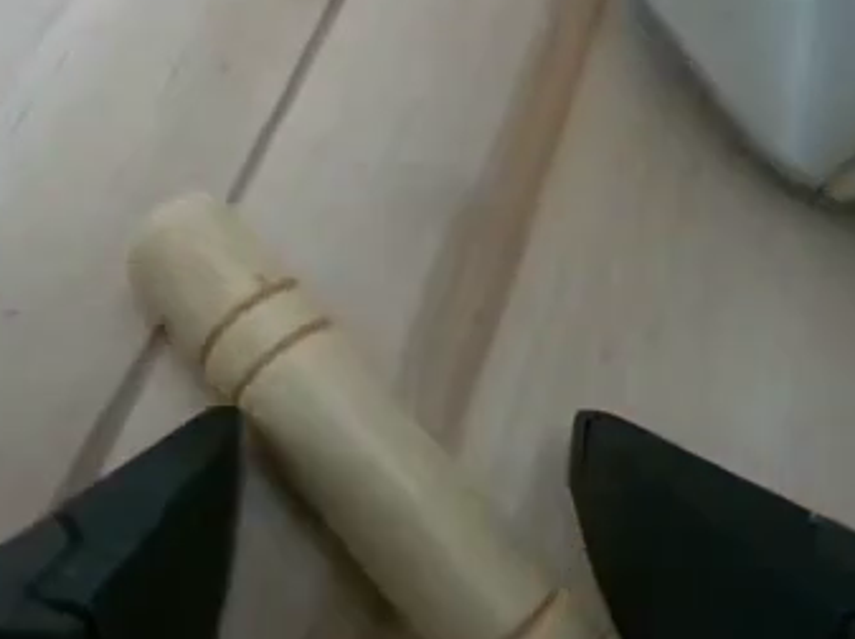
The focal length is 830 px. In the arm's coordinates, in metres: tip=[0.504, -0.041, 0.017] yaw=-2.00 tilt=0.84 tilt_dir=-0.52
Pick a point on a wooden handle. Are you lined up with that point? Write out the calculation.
Wooden handle: at (328, 447)
Going straight down, the gripper lands at: (410, 444)
Error right in the picture ~ -0.012 m
Error up in the picture ~ -0.003 m
Picture right, in the arm's axes = (cos(yaw), sin(yaw)) = (cos(-2.00), sin(-2.00)) = (-0.416, -0.909)
Picture up, in the arm's axes = (-sin(yaw), cos(yaw)) = (0.909, -0.416)
Move = error right * picture right + error up * picture up = -0.012 * (-0.416, -0.909) + (-0.003) * (0.909, -0.416) = (0.002, 0.012) m
Target = tip + move = (0.504, -0.041) + (0.002, 0.012) = (0.506, -0.029) m
Distance to move = sqrt(0.002**2 + 0.012**2) = 0.012 m
Lined up (within 0.02 m)? 0.012 < 0.02, so yes
